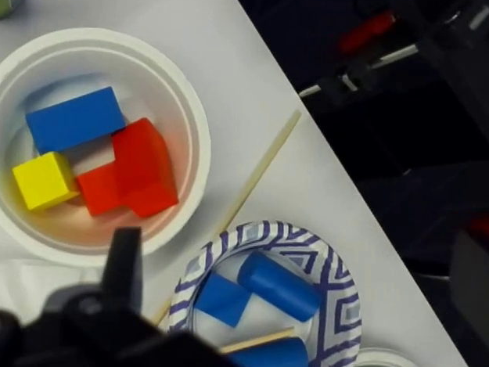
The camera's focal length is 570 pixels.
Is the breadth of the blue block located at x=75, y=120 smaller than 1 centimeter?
No.

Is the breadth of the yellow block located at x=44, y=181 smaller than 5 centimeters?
Yes.

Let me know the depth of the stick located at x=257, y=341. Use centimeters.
Approximately 43.5 centimeters.

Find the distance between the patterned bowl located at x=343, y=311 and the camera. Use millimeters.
Approximately 440 millimeters.

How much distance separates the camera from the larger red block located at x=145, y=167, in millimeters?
Approximately 384 millimeters.

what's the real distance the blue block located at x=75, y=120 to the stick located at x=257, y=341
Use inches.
Approximately 8.4 inches.

